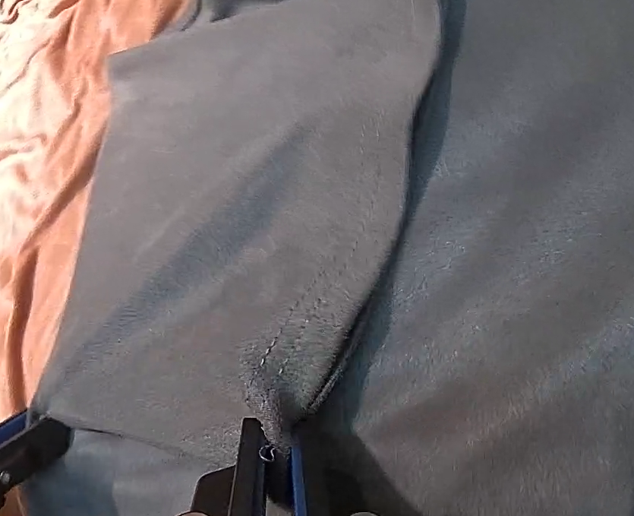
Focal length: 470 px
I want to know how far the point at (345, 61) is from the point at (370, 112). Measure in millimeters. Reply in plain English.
Looks like 31 mm.
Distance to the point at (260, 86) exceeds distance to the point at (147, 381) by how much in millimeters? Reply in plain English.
Around 38 mm deeper.
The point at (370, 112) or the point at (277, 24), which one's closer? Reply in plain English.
Pretty sure it's the point at (370, 112).
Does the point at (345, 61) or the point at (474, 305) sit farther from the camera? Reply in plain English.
The point at (345, 61), it's more distant.
